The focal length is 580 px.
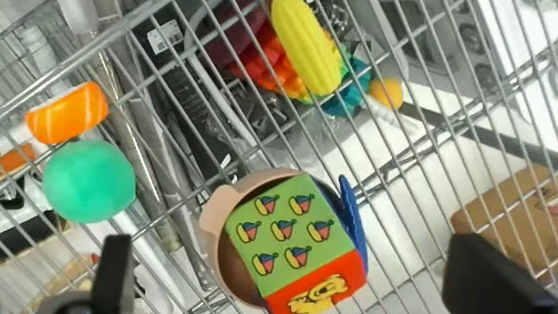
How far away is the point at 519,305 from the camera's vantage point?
0.135 meters

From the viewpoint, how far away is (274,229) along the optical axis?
43.9 cm

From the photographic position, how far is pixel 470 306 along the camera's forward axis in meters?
0.156

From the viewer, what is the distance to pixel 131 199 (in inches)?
16.50

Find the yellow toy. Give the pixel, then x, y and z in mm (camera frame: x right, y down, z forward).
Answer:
(305, 44), at (19, -86, 461)

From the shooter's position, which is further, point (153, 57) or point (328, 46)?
point (153, 57)

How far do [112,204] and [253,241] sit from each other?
0.109 m

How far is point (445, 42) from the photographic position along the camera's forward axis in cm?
106.0

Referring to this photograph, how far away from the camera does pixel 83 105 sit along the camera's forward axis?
40.4 cm

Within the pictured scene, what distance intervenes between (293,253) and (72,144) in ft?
0.591

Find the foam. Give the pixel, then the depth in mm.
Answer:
(293,241), 432 mm

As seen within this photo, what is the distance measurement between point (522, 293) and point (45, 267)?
2.698 feet

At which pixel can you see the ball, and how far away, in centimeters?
[88,180], 38.9 centimeters

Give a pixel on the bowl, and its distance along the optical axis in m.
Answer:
(222,212), 0.449 m

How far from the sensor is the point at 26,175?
0.782 metres

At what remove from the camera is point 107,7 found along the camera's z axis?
38.03 inches

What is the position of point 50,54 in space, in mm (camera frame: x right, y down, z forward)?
(-392, -178, 963)

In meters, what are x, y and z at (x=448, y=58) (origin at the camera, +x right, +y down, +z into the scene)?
(0.289, -0.169, 1.079)

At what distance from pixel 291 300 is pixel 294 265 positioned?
0.032 metres

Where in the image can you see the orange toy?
(68, 112)

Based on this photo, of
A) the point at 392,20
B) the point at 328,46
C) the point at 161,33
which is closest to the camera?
the point at 328,46

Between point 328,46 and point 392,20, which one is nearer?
point 328,46
